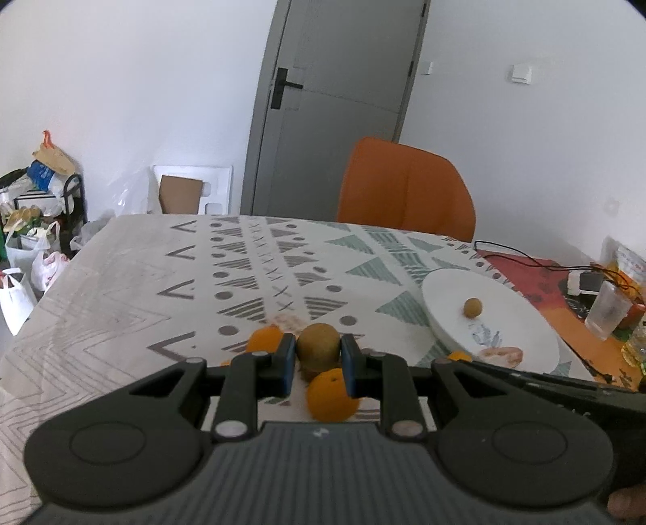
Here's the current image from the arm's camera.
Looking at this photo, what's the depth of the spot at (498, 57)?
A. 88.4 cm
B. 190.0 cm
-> A.
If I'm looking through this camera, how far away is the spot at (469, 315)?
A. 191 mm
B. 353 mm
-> B.
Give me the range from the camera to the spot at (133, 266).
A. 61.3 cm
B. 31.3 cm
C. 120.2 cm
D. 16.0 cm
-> B.
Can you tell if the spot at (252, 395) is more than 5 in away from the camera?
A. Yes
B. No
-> B.
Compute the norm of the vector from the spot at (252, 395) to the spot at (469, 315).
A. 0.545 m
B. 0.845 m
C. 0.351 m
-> C.
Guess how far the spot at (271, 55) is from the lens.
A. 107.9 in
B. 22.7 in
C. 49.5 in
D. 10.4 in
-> C.
